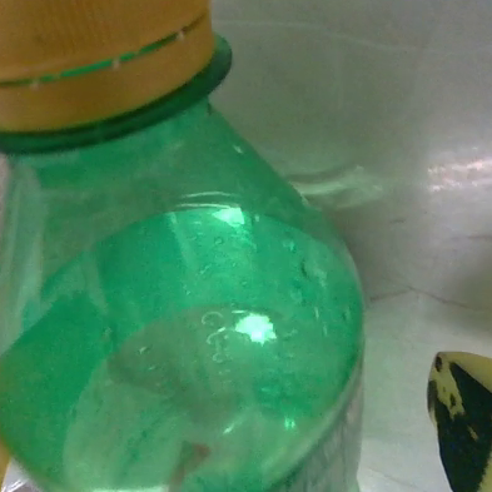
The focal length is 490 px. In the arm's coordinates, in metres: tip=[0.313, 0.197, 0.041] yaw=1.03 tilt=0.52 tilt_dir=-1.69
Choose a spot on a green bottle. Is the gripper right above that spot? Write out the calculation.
Green bottle: at (184, 317)
Spot straight below the gripper: (223, 378)
Gap right in the image ≈ -0.005 m
Gap up in the image ≈ 0.020 m
Image right, in the arm's axes = (cos(yaw), sin(yaw)) = (cos(1.03), sin(1.03)) = (0.515, 0.857)
Image up, in the arm's axes = (-sin(yaw), cos(yaw)) = (-0.857, 0.515)
Move = gap right × image right + gap up × image up = -0.005 × (0.515, 0.857) + 0.020 × (-0.857, 0.515) = (-0.020, 0.006) m
Target = tip + move = (0.313, 0.197) + (-0.020, 0.006) = (0.293, 0.203) m
Distance to move = √((-0.020)² + 0.006²) = 0.021 m
Lined up (within 0.02 m)? 0.021 ≥ 0.02, so no
